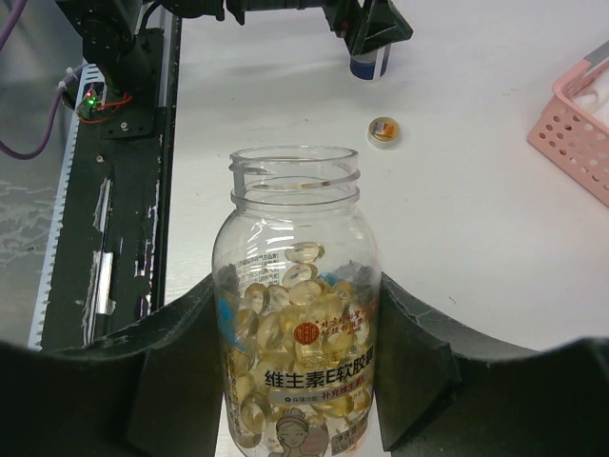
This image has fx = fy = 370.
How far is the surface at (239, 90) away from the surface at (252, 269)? 467 millimeters
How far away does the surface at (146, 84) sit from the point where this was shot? 497 millimeters
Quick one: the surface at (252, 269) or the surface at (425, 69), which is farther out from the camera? The surface at (425, 69)
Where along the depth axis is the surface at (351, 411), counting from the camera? 107 millimeters
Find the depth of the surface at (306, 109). 493 millimeters
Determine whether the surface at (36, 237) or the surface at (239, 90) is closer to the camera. The surface at (36, 237)
